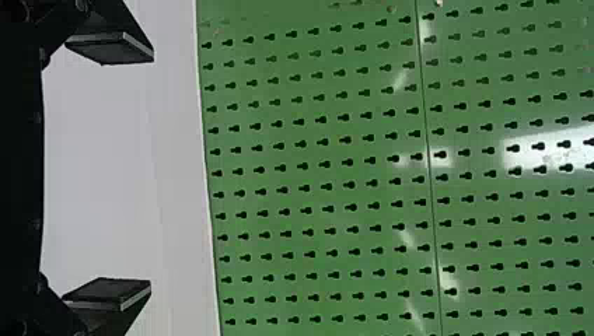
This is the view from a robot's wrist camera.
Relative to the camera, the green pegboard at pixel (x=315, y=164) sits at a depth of sixty-two centimetres.
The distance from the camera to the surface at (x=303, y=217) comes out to sixty-two centimetres.
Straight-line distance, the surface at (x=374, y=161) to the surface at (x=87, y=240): fifty-nine centimetres.
